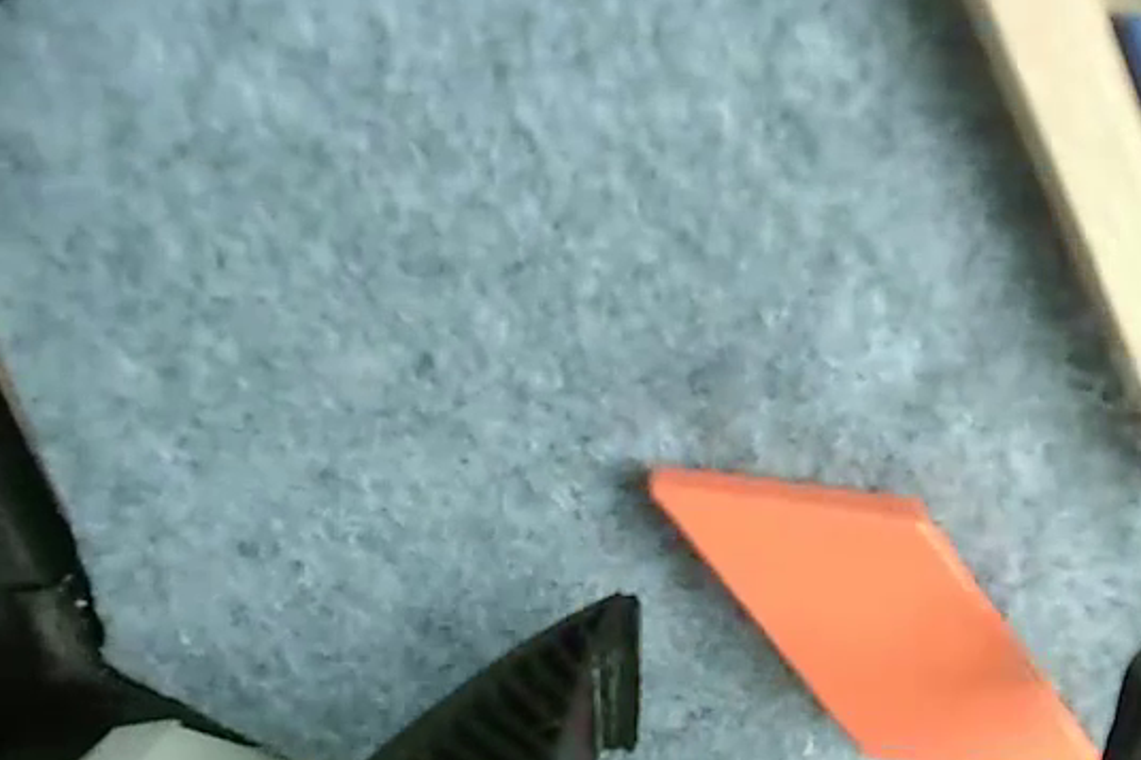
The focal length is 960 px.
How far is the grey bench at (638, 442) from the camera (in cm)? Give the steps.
True size ≈ 13.6 cm
Edge pixels: (32, 442), (1139, 442)
Size in the image = 1139 − 32 = 1107 px
Depth = focal length × true size ÷ size in the image = 960 × 13.6 ÷ 1107 = 11.8 cm
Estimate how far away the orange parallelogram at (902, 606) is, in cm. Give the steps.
True size ≈ 2.5 cm
Edge pixels: (807, 685), (960, 559)
Size in the image = √((960 − 807)² + (685 − 559)²) = 198 px
Depth = focal length × true size ÷ size in the image = 960 × 2.5 ÷ 198 = 12.1 cm
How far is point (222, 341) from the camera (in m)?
0.114
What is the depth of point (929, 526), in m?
0.115
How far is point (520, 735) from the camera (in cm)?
9.7
